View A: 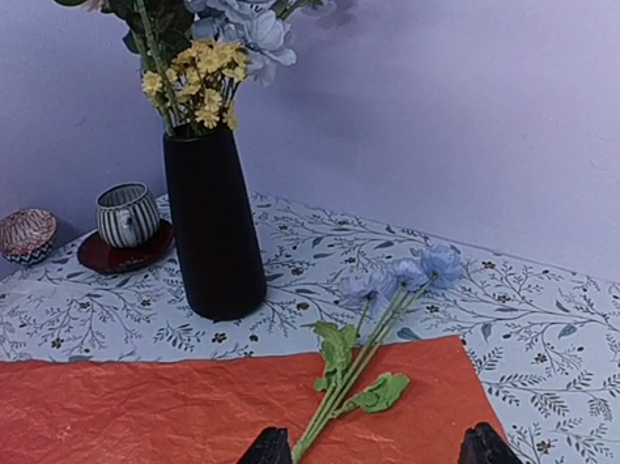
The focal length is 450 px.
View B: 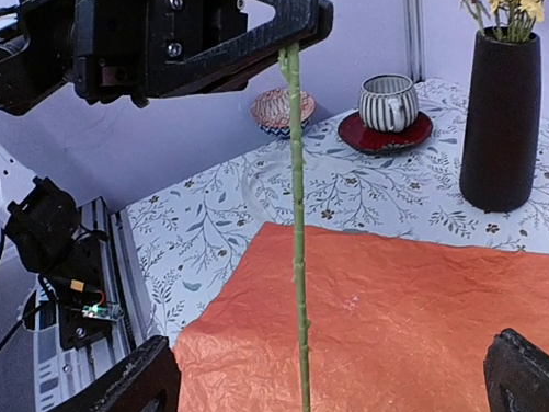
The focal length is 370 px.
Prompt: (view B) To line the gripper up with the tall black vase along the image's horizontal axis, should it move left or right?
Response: right

